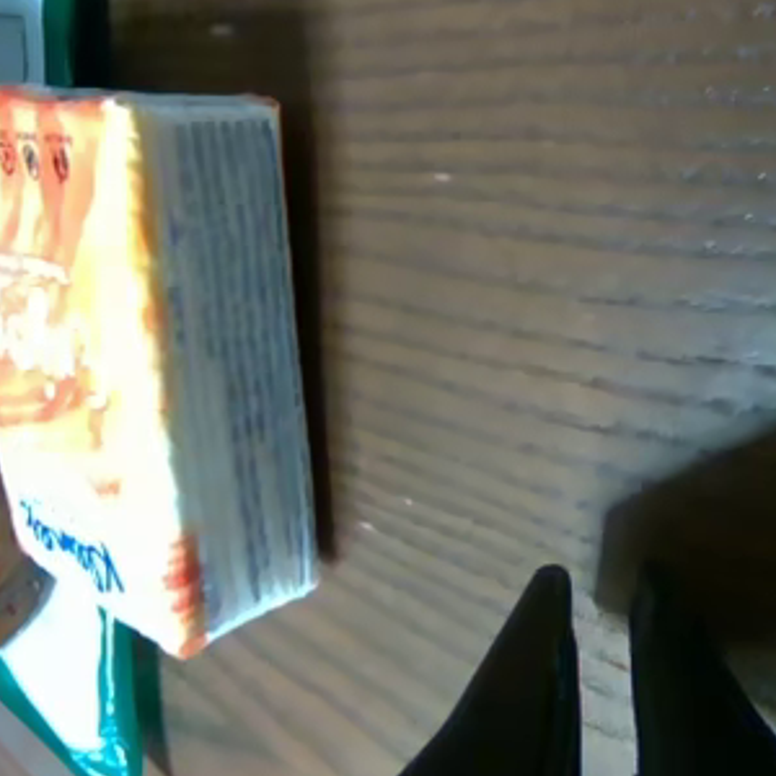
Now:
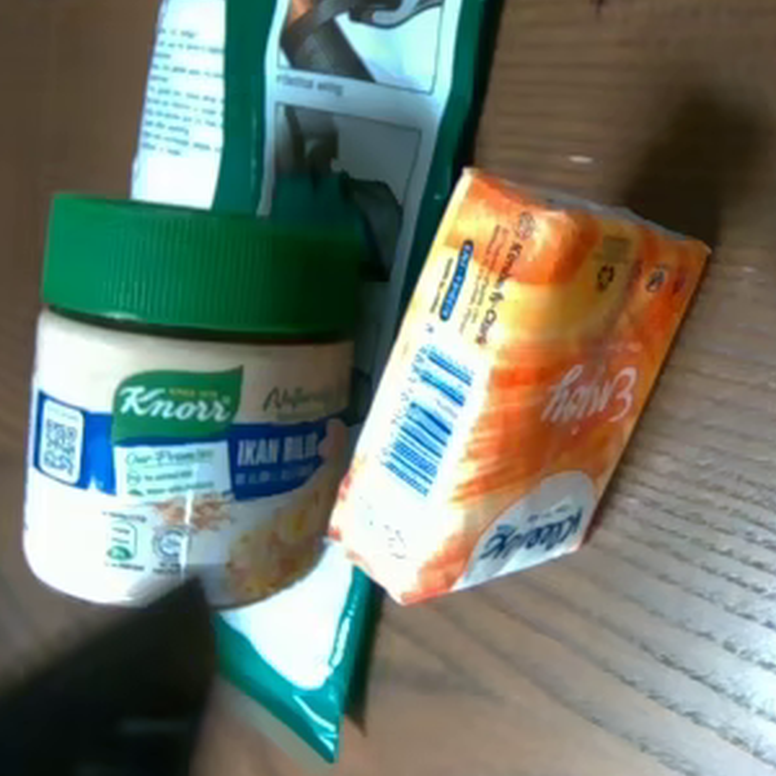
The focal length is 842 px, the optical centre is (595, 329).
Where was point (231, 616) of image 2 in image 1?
[2, 664]
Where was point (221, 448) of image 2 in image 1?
out of view
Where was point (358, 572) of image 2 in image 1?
[104, 614]
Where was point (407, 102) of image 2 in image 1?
out of view
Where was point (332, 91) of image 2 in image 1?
out of view
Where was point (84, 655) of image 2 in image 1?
on the gripper
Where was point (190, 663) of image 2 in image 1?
on the gripper
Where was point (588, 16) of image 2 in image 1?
out of view
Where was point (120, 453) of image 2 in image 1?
out of view
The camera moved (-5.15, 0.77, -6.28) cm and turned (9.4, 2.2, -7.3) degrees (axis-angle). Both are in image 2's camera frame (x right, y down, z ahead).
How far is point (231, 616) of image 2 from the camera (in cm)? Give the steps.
Match in image 1: (2, 664)
Lens distortion: too large to triangulate
Depth by eye ≈ 23.4 cm
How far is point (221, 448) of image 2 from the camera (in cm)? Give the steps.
Match in image 1: out of view, so can't triangulate
Depth by eye ≈ 17.0 cm
